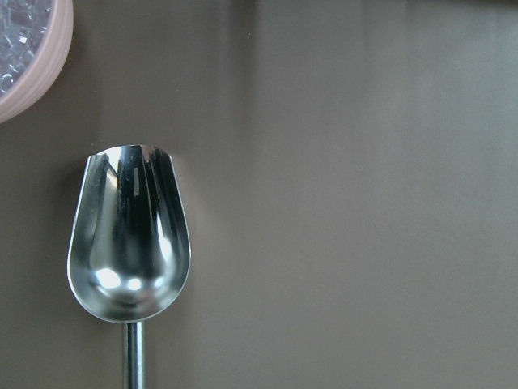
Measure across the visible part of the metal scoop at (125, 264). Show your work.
Actual size ~ 9.7 cm
Opposite edges: (68, 253), (187, 277)
Size in the image = sqrt((187 - 68)**2 + (277 - 253)**2) = 121 px
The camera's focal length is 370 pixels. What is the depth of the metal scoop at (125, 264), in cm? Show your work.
Distance from the camera = focal length * actual size / size in the image = 370 * 9.7 / 121 = 29.7 cm
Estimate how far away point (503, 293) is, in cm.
35.9
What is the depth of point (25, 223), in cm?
33.0
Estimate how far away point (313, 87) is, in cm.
34.2
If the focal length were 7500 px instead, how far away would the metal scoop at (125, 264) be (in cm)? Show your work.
Distance from the camera = focal length * actual size / size in the image = 7500 * 9.7 / 121 = 601.2 cm
